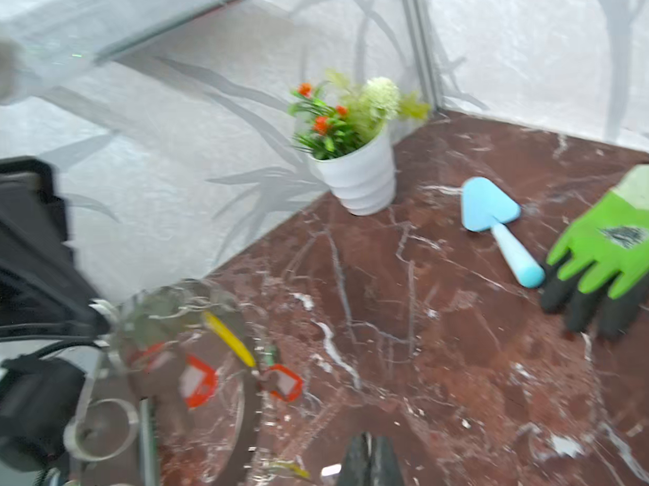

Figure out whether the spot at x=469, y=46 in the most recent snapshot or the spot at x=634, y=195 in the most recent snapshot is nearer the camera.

The spot at x=634, y=195 in the most recent snapshot

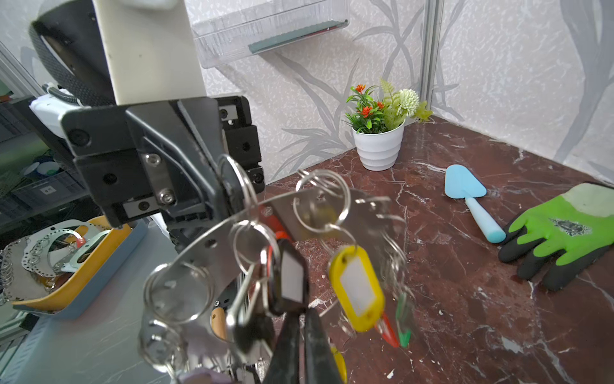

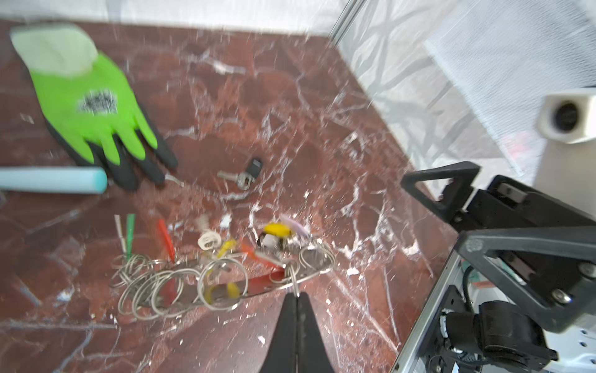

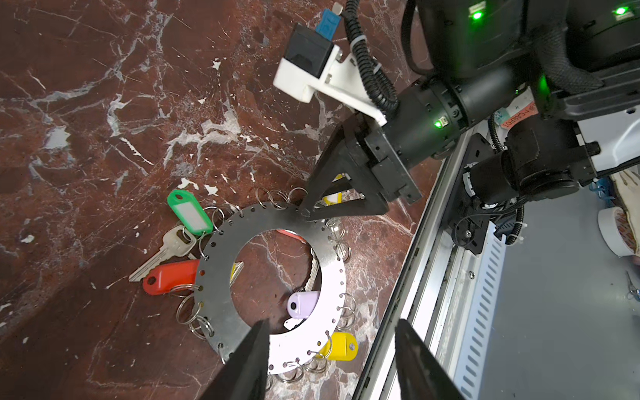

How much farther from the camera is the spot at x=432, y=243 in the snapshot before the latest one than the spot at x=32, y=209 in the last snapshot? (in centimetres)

32.7 centimetres

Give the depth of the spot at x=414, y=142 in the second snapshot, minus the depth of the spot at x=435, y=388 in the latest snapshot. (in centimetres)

58.7 centimetres

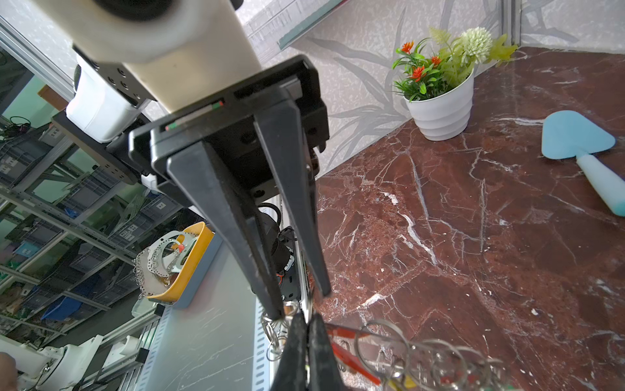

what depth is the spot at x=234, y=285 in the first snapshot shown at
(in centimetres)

61.5 centimetres

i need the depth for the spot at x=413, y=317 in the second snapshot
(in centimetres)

32.9 centimetres

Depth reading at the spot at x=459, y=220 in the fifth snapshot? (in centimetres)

37.7 centimetres

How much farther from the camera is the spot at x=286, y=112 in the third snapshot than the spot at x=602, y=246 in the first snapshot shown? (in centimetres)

12.1 centimetres

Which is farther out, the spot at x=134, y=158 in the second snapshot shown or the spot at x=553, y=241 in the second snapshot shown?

The spot at x=553, y=241 in the second snapshot shown

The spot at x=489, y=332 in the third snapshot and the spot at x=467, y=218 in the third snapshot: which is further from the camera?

The spot at x=489, y=332 in the third snapshot

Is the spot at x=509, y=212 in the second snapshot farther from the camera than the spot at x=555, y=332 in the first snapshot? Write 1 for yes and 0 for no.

1

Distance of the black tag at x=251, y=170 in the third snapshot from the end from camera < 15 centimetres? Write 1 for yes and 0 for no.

0

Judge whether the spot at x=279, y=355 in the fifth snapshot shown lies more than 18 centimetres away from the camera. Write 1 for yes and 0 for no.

1

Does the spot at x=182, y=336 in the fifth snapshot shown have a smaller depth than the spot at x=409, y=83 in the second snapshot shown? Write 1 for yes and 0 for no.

1

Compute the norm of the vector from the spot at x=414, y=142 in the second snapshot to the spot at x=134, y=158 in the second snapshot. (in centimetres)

70.2 centimetres

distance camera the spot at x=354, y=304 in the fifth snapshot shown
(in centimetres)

38.6 centimetres

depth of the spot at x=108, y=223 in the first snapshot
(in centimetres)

66.5 centimetres

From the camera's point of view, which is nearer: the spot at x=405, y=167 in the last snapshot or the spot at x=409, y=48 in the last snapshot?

The spot at x=409, y=48 in the last snapshot

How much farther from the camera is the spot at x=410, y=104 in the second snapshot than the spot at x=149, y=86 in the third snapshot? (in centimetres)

17.3 centimetres

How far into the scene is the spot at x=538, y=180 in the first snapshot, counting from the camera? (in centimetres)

47.7 centimetres

